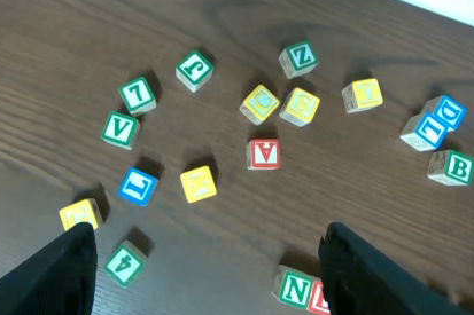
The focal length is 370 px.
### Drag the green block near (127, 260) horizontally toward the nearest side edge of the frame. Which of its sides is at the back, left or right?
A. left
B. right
B. right

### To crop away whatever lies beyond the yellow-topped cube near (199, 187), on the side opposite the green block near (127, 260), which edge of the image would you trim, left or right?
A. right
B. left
A. right

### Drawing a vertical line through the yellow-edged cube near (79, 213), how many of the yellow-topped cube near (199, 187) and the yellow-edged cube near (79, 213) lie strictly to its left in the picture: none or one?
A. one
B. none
B. none

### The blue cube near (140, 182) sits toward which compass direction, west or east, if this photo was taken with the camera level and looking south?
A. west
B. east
B. east

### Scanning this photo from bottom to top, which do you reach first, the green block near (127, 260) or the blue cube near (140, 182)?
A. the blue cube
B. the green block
B. the green block

